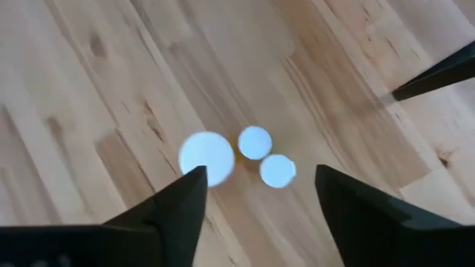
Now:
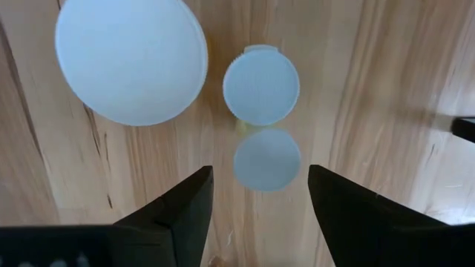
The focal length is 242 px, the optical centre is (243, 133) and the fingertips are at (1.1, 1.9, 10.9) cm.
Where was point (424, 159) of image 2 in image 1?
[398, 124]
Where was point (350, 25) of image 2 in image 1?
[294, 94]
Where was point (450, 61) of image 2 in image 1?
[358, 71]
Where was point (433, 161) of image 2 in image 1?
[405, 122]
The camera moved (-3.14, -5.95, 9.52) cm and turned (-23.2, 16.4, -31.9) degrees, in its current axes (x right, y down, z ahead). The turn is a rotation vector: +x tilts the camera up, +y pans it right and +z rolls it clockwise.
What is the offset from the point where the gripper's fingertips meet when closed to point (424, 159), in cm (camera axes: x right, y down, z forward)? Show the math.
Same point in image 1: (398, 124)
Lens distortion: small
Without the rotation = (398, 124) rotated by (23.2, -16.4, 31.9) degrees = (328, 93)
Parallax in x = 328 − 424 = -96 px
Pixels from centre = 328 − 243 = 85 px
Depth = (focal length × move right − pixels from centre × move ahead) ÷ parallax = (242 × (-3.14) − 85 × 9.52) ÷ (-96) = (-759.88 − 809.2) ÷ (-96) = -1569.08 ÷ (-96) = 16.3 cm
Right of the camera ≈ 12.4 cm
Down from the camera ≈ 1.7 cm
From the fingertips = (right, down, depth) − fingertips = (12.4, 1.7, 16.3) − (1.1, 1.9, 10.9) = (11.3, -0.2, 5.4) cm
Between the fingers? no
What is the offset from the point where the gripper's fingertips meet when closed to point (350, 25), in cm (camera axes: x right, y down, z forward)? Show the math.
Same point in image 1: (294, 94)
Lens distortion: small
Without the rotation = (294, 94) rotated by (23.2, -16.4, 31.9) degrees = (272, 7)
Parallax in x = 272 − 350 = -78 px
Pixels from centre = 272 − 243 = 29 px
Depth = (focal length × move right − pixels from centre × move ahead) ÷ parallax = (242 × (-3.14) − 29 × 9.52) ÷ (-78) = (-759.88 − 276.08) ÷ (-78) = -1035.96 ÷ (-78) = 13.3 cm
Right of the camera = (x − centre x) × depth ÷ focal length = (350 − 243) × 13.3 ÷ 242 = 5.9 cm
Down from the camera = (y − centre y) × depth ÷ focal length = (25 − 133) × 13.3 ÷ 242 = -5.9 cm
From the fingertips = (right, down, depth) − fingertips = (5.9, -5.9, 13.3) − (1.1, 1.9, 10.9) = (4.8, -7.8, 2.4) cm
Between the fingers? no
